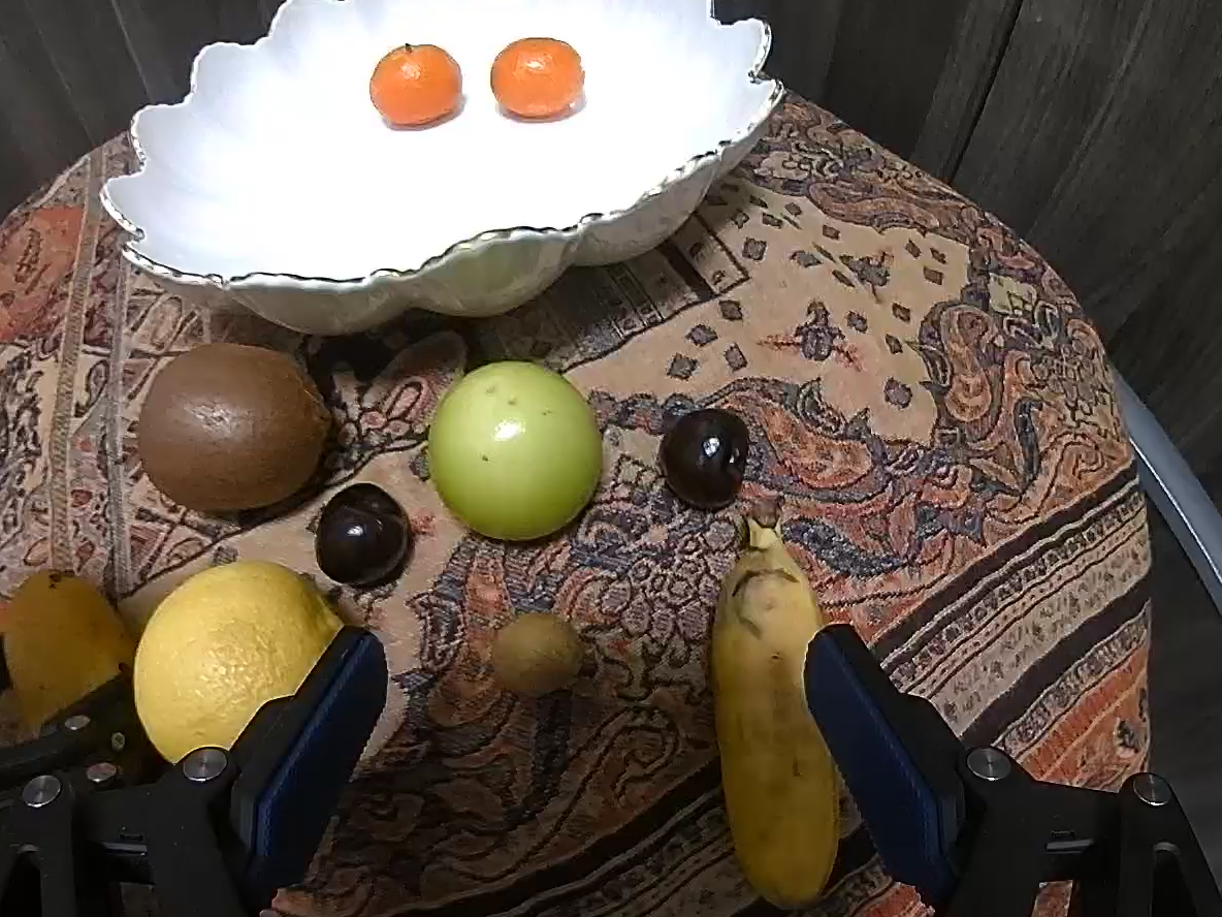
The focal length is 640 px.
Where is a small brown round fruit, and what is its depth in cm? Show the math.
Location: (536, 650)
Endpoints: (492, 667), (579, 639)
Span in pixels = √((579 - 492)² + (667 - 639)²) = 91 px
True span ≈ 2.3 cm
Depth = focal length × true span / span in pixels = 640 × 2.3 / 91 = 16.2 cm
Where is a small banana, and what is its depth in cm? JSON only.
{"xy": [777, 761], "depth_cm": 13.1}
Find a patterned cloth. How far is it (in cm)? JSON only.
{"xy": [524, 902], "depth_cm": 13.4}
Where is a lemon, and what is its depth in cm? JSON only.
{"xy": [244, 631], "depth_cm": 12.1}
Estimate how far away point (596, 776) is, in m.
0.152
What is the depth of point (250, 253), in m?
0.229
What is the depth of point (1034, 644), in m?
0.162
